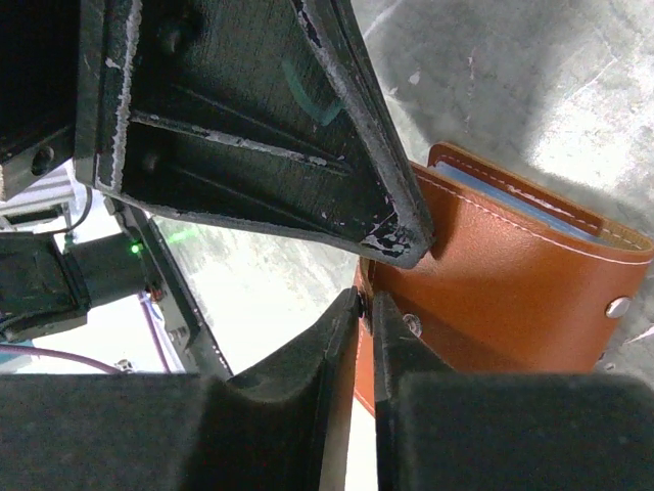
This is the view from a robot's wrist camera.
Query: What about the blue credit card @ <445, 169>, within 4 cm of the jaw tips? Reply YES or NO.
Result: NO
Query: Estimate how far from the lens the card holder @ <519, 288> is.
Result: approximately 11.6 cm
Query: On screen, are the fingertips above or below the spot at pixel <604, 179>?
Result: below
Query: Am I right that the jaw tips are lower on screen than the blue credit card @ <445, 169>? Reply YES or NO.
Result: YES
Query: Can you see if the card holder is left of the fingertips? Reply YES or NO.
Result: NO
